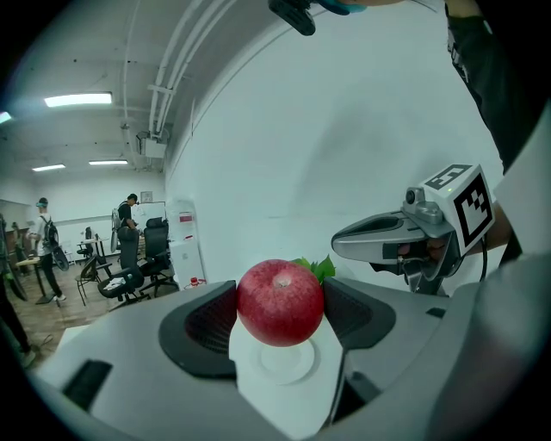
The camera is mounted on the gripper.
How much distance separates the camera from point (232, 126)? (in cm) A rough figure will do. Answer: 72
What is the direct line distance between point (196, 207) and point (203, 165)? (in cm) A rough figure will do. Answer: 44
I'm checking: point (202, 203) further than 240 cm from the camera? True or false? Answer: False
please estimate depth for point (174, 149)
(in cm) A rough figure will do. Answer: 226
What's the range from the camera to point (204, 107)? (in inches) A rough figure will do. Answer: 41
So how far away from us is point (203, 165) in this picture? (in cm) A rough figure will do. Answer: 106
